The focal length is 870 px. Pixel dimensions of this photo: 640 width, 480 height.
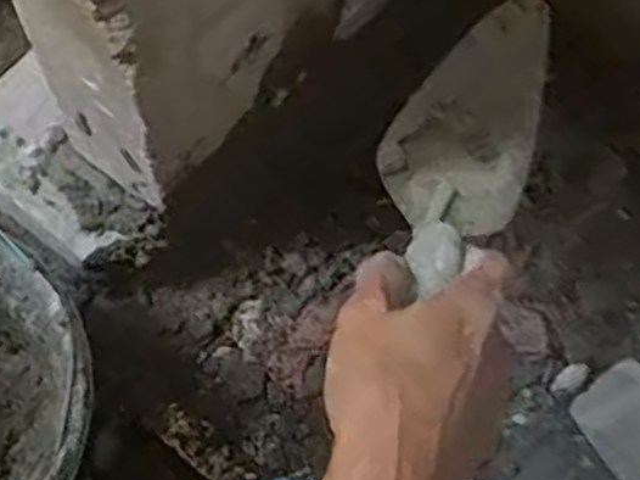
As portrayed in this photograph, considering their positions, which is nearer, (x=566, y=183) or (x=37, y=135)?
(x=37, y=135)

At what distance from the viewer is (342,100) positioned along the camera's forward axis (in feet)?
2.605

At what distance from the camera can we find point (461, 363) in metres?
0.388

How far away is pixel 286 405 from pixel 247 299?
104mm

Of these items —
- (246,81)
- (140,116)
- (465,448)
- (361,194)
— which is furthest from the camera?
(361,194)

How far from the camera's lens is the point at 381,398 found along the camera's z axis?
368 mm

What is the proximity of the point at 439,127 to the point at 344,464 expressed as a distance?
0.248 m

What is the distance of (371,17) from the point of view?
0.829 meters

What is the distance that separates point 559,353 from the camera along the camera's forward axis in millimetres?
750

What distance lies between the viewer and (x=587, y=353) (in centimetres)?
75.1

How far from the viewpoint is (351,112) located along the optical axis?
2.589 feet

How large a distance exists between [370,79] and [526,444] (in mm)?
338

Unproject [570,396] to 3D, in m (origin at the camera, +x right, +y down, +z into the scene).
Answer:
(0.207, 0.132, 0.740)

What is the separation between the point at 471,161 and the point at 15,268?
0.320 m

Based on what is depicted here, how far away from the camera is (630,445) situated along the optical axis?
2.302 ft

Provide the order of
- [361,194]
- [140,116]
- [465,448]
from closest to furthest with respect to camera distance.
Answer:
1. [465,448]
2. [140,116]
3. [361,194]

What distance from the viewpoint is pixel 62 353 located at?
58.7cm

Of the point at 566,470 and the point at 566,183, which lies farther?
the point at 566,183

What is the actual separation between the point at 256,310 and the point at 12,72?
29.7 centimetres

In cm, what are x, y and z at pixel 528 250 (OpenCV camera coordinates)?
(17.7, 1.1, 77.3)

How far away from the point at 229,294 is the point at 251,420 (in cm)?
11.6

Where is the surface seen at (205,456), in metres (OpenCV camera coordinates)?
(-0.098, 0.184, 0.720)

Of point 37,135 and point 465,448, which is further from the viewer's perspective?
point 37,135
